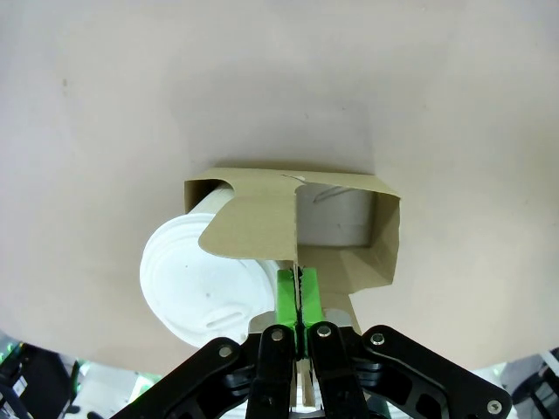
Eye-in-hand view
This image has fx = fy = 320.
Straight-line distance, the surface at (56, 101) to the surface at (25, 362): 1802 millimeters.
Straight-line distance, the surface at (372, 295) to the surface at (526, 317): 297 millimeters.
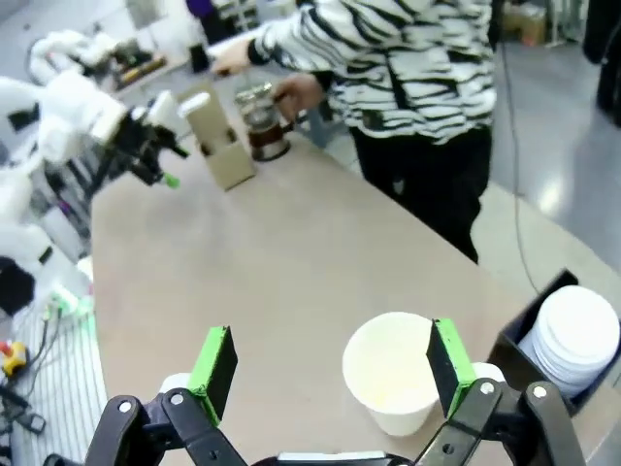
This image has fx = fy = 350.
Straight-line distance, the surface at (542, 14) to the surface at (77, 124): 4902 millimeters.
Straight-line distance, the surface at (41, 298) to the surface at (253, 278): 703 millimeters.
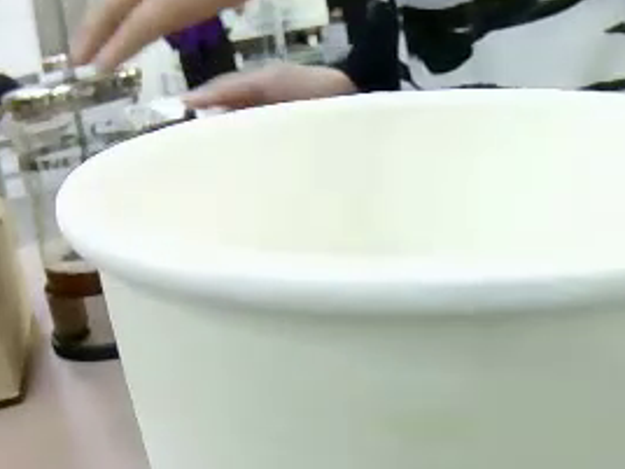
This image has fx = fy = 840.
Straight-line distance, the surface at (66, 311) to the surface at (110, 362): 44 millimeters.
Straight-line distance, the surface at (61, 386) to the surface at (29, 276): 266 millimeters.
